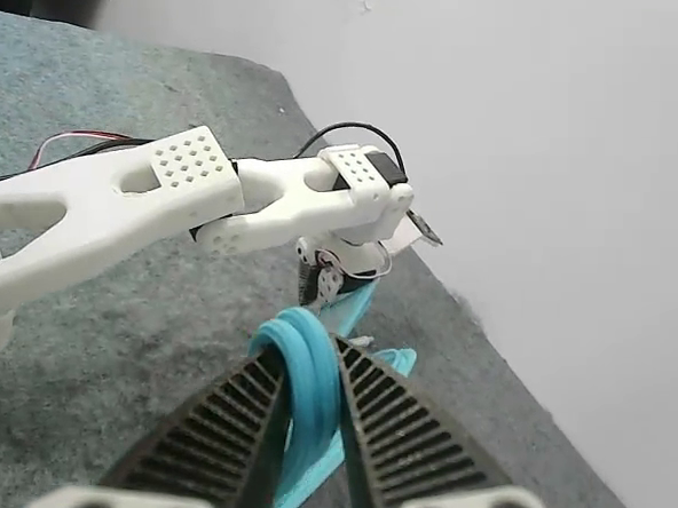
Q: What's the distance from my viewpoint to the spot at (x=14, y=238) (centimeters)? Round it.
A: I'd estimate 40 centimeters.
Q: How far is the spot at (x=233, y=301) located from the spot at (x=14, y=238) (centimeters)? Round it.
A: Straight line: 17 centimeters.
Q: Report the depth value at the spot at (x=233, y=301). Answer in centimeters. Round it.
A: Maybe 47 centimeters.
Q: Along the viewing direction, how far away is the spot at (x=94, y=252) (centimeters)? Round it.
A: The depth is 23 centimeters.
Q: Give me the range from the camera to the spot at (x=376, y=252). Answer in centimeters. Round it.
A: The depth is 39 centimeters.
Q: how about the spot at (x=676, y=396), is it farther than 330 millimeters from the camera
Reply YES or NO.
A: YES
